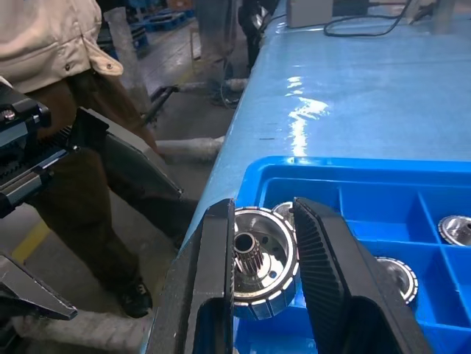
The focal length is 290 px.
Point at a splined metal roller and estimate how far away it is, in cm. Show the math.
Location: (261, 272)
Endpoints: (266, 209), (266, 318)
Apparent size = 318 - 209 = 109 px
True size: about 4.2 cm
Distance from the camera = focal length * true size / apparent size = 290 * 4.2 / 109 = 11.2 cm
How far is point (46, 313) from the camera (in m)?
0.114
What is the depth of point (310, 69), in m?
0.541
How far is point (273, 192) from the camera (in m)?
0.230
